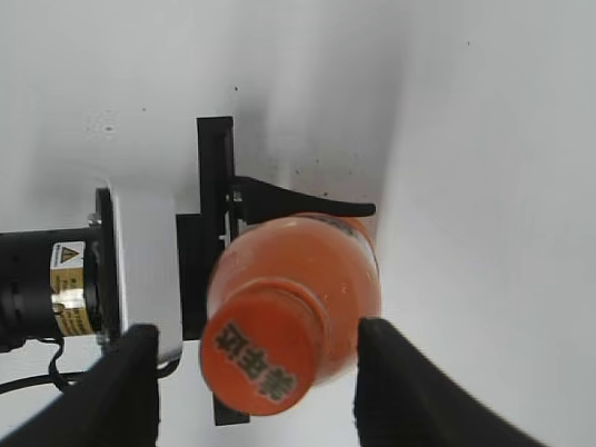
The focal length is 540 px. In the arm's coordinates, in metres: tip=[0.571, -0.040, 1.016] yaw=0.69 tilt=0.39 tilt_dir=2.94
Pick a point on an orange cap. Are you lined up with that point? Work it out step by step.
Orange cap: at (265, 338)
Spot straight below the gripper: (258, 360)
Offset right in the picture ~ 0.002 m
Offset up in the picture ~ 0.005 m
Picture right, in the arm's axes = (cos(yaw), sin(yaw)) = (cos(0.69), sin(0.69)) = (0.771, 0.637)
Picture up, in the arm's axes = (-sin(yaw), cos(yaw)) = (-0.637, 0.771)
Move = offset right * picture right + offset up * picture up = 0.002 * (0.771, 0.637) + 0.005 * (-0.637, 0.771) = (-0.002, 0.005) m
Target = tip + move = (0.571, -0.040) + (-0.002, 0.005) = (0.569, -0.035) m
Length of the move = sqrt((-0.002)**2 + 0.005**2) = 0.005 m
Lined up (within 0.02 m)? 0.005 < 0.02, so yes
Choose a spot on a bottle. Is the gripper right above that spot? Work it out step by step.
Bottle: at (295, 284)
Spot straight below the gripper: (258, 360)
Offset right in the picture ~ 0.006 m
Offset up in the picture ~ 0.015 m
Picture right, in the arm's axes = (cos(yaw), sin(yaw)) = (cos(0.69), sin(0.69)) = (0.771, 0.637)
Picture up, in the arm's axes = (-sin(yaw), cos(yaw)) = (-0.637, 0.771)
Move = offset right * picture right + offset up * picture up = 0.006 * (0.771, 0.637) + 0.015 * (-0.637, 0.771) = (-0.005, 0.015) m
Target = tip + move = (0.571, -0.040) + (-0.005, 0.015) = (0.566, -0.025) m
Length of the move = sqrt((-0.005)**2 + 0.015**2) = 0.016 m
Lined up (within 0.02 m)? 0.016 < 0.02, so yes
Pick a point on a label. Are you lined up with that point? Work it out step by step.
Label: at (67, 255)
Spot straight below the gripper: (258, 360)
Offset right in the picture ~ -0.114 m
Offset up in the picture ~ 0.005 m
Picture right, in the arm's axes = (cos(yaw), sin(yaw)) = (cos(0.69), sin(0.69)) = (0.771, 0.637)
Picture up, in the arm's axes = (-sin(yaw), cos(yaw)) = (-0.637, 0.771)
Move = offset right * picture right + offset up * picture up = -0.114 * (0.771, 0.637) + 0.005 * (-0.637, 0.771) = (-0.091, -0.069) m
Target = tip + move = (0.571, -0.040) + (-0.091, -0.069) = (0.480, -0.109) m
Length of the move = sqrt((-0.091)**2 + (-0.069)**2) = 0.114 m
Lined up (within 0.02 m)? 0.114 >= 0.02, so no
